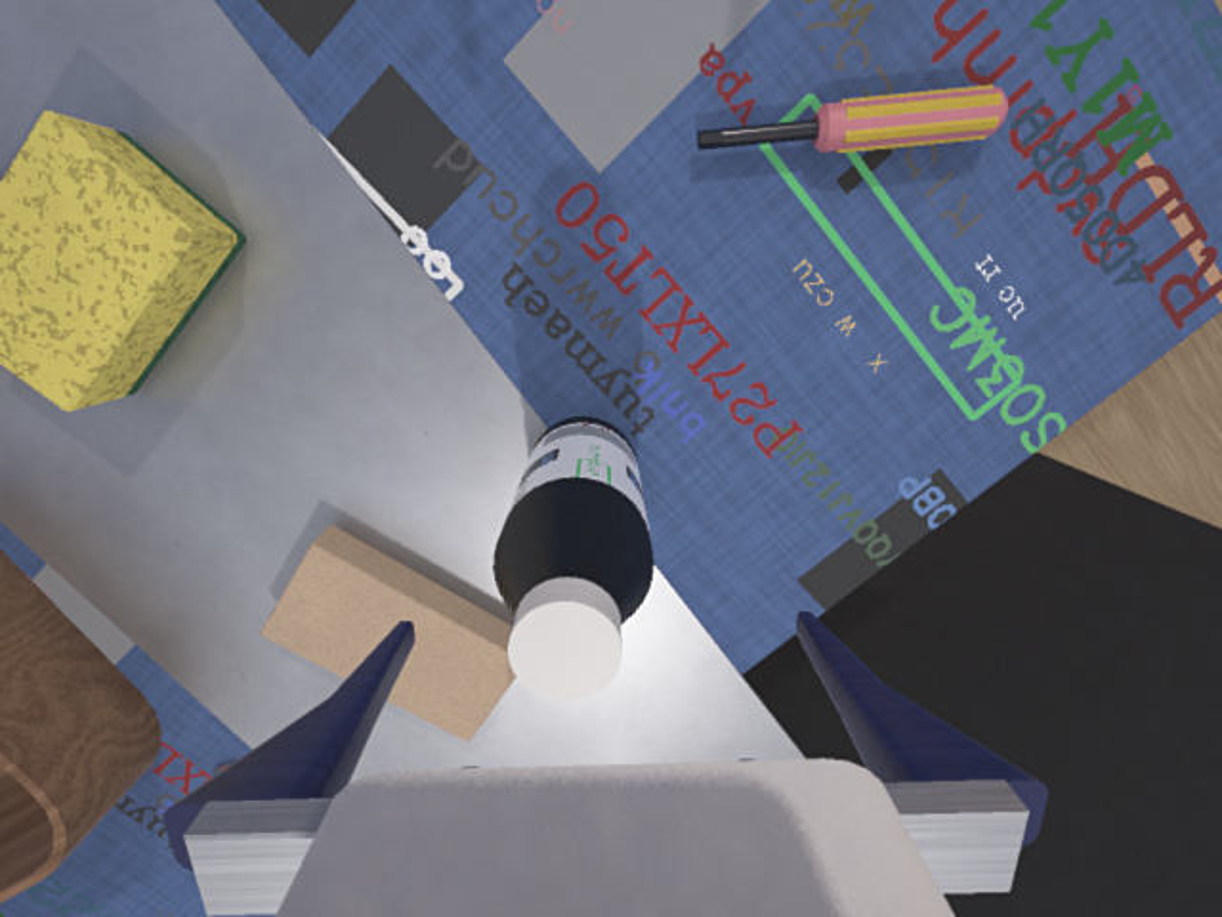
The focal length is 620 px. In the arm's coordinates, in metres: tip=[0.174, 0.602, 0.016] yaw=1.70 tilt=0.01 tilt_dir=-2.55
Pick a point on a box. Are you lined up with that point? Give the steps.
Box: at (361, 610)
Going straight down, the gripper lands at: (605, 508)
Offset right in the image ≈ -0.122 m
Offset up in the image ≈ -0.088 m
Image right, in the arm's axes = (cos(yaw), sin(yaw)) = (cos(1.70), sin(1.70)) = (-0.129, 0.992)
Image up, in the arm's axes = (-sin(yaw), cos(yaw)) = (-0.992, -0.129)
Move = offset right × image right + offset up × image up = -0.122 × (-0.129, 0.992) + (-0.088) × (-0.992, -0.129) = (0.103, -0.110) m
Goal = tip + move = (0.174, 0.602) + (0.103, -0.110) = (0.277, 0.492) m
Distance to move = √(0.103² + (-0.110)²) = 0.151 m
Lined up (within 0.02 m)? 0.151 ≥ 0.02, so no
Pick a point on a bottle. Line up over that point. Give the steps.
Bottle: at (573, 558)
Going straight down, the gripper lands at: (605, 508)
Offset right in the image ≈ -0.009 m
Offset up in the image ≈ -0.007 m
Image right, in the arm's axes = (cos(yaw), sin(yaw)) = (cos(1.70), sin(1.70)) = (-0.129, 0.992)
Image up, in the arm's axes = (-sin(yaw), cos(yaw)) = (-0.992, -0.129)
Move = offset right × image right + offset up × image up = -0.009 × (-0.129, 0.992) + (-0.007) × (-0.992, -0.129) = (0.008, -0.008) m
Goal = tip + move = (0.174, 0.602) + (0.008, -0.008) = (0.182, 0.594) m
Distance to move = √(0.008² + (-0.008)²) = 0.011 m
Lined up before moving (within 0.02 m)? 0.011 < 0.02, so yes
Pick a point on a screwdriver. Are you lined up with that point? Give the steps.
Screwdriver: at (881, 123)
Going straight down, the gripper lands at: (605, 508)
Offset right in the image ≈ 0.115 m
Offset up in the image ≈ 0.129 m
Image right, in the arm's axes = (cos(yaw), sin(yaw)) = (cos(1.70), sin(1.70)) = (-0.129, 0.992)
Image up, in the arm's axes = (-sin(yaw), cos(yaw)) = (-0.992, -0.129)
Move = offset right × image right + offset up × image up = 0.115 × (-0.129, 0.992) + 0.129 × (-0.992, -0.129) = (-0.143, 0.097) m
Goal = tip + move = (0.174, 0.602) + (-0.143, 0.097) = (0.031, 0.699) m
Distance to move = √((-0.143)² + 0.097²) = 0.173 m
Lined up (within 0.02 m)? 0.173 ≥ 0.02, so no
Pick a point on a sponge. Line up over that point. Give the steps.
Sponge: at (100, 260)
Going straight down, the gripper lands at: (605, 508)
Offset right in the image ≈ -0.197 m
Offset up in the image ≈ 0.079 m
Image right, in the arm's axes = (cos(yaw), sin(yaw)) = (cos(1.70), sin(1.70)) = (-0.129, 0.992)
Image up, in the arm's axes = (-sin(yaw), cos(yaw)) = (-0.992, -0.129)
Move = offset right × image right + offset up × image up = -0.197 × (-0.129, 0.992) + 0.079 × (-0.992, -0.129) = (-0.053, -0.206) m
Goal = tip + move = (0.174, 0.602) + (-0.053, -0.206) = (0.121, 0.396) m
Distance to move = √((-0.053)² + (-0.206)²) = 0.213 m
Lined up before moving (within 0.02 m)? 0.213 ≥ 0.02, so no
